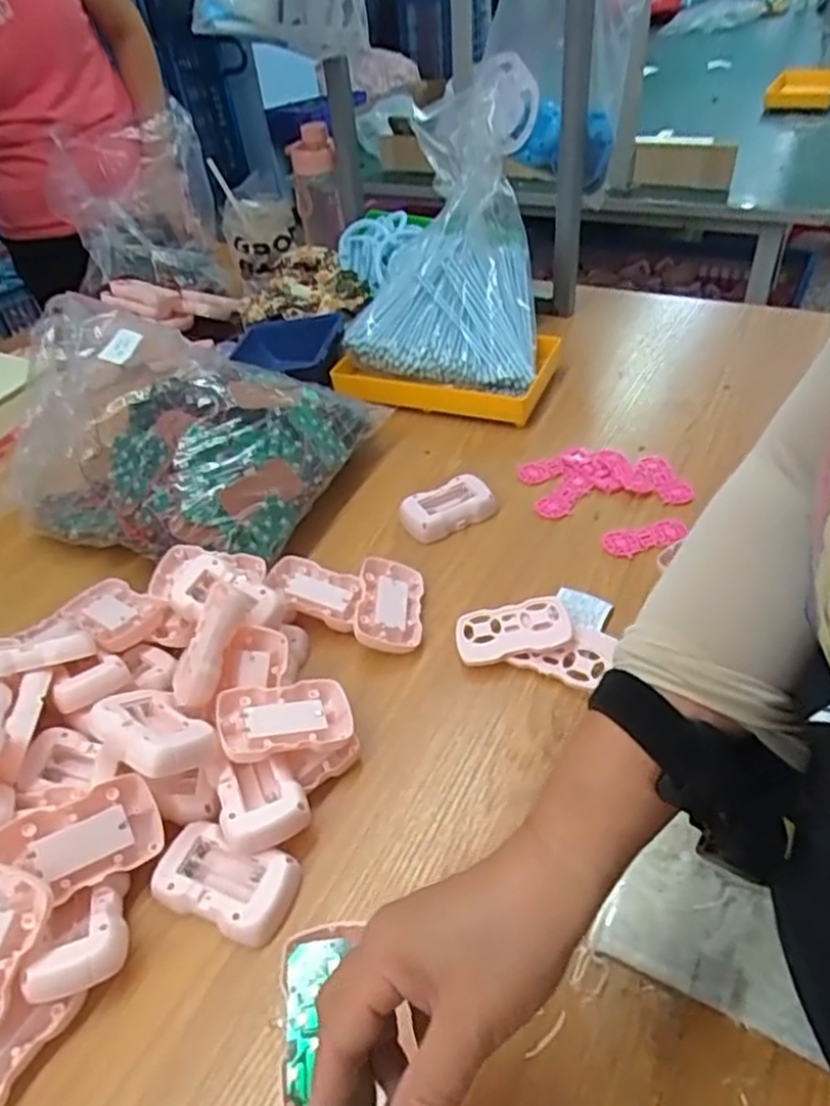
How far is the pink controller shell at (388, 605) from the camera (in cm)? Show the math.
Opposite edges: (389, 559), (389, 653)
Real size ≈ 8.0 cm
Apparent size = 653 − 559 = 94 px
Focal length ≈ 710 px
Depth = focal length × real size ÷ apparent size = 710 × 8.0 ÷ 94 = 60.4 cm
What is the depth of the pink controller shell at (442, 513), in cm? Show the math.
Opposite edges: (403, 526), (490, 490)
Real size ≈ 9.4 cm
Apparent size = √((490 − 403)² + (526 − 490)²) = 94 px
Depth = focal length × real size ÷ apparent size = 710 × 9.4 ÷ 94 = 71.0 cm
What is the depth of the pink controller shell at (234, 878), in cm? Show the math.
Opposite edges: (166, 851), (288, 912)
Real size ≈ 8.6 cm
Apparent size = √((288 − 166)² + (912 − 851)²) = 136 px
Depth = focal length × real size ÷ apparent size = 710 × 8.6 ÷ 136 = 44.9 cm
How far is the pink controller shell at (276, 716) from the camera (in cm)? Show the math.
Opposite edges: (216, 730), (351, 707)
Real size ≈ 9.6 cm
Apparent size = √((351 − 216)² + (730 − 707)²) = 137 px
Depth = focal length × real size ÷ apparent size = 710 × 9.6 ÷ 137 = 49.8 cm
